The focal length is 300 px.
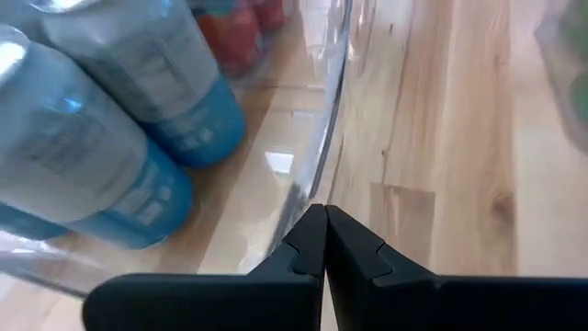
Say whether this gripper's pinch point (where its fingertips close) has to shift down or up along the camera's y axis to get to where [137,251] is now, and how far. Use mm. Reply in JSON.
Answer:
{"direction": "down", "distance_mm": 38}

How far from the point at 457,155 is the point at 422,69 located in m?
0.083

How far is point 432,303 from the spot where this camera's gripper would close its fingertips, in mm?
74

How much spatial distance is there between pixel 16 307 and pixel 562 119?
1.258ft

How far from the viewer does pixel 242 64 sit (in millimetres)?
262

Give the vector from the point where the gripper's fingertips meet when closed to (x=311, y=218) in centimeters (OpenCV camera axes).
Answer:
(-0.5, -0.4, -1.8)

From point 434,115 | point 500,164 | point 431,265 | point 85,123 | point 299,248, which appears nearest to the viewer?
point 299,248

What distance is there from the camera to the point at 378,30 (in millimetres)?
269

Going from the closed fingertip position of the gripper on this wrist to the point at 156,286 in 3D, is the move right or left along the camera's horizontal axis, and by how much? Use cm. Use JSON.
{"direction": "left", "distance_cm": 2.7}

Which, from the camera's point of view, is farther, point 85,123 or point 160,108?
point 160,108

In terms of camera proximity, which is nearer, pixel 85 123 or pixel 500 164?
pixel 85 123

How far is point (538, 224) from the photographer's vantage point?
0.540 feet

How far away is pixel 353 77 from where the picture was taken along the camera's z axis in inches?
9.67

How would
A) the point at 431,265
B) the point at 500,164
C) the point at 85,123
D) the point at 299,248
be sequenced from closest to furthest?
1. the point at 299,248
2. the point at 85,123
3. the point at 431,265
4. the point at 500,164

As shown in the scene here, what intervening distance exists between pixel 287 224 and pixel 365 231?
115mm

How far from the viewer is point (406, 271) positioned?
61mm

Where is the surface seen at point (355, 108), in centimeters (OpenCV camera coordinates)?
(4.5, -4.6, 22.9)

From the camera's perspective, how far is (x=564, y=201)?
0.168 m

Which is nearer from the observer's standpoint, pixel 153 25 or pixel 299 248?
pixel 299 248

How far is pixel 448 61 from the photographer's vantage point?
0.236 m

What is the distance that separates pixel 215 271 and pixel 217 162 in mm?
82

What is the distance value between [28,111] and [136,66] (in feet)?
0.158

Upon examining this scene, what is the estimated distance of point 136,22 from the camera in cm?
13.5

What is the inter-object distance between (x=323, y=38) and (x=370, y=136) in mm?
121

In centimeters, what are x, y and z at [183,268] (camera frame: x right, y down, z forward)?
(-7.3, 6.4, 19.1)

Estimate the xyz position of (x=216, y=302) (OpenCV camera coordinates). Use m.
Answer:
(-0.010, 0.016, 0.035)

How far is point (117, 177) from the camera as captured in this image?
15.4 centimetres
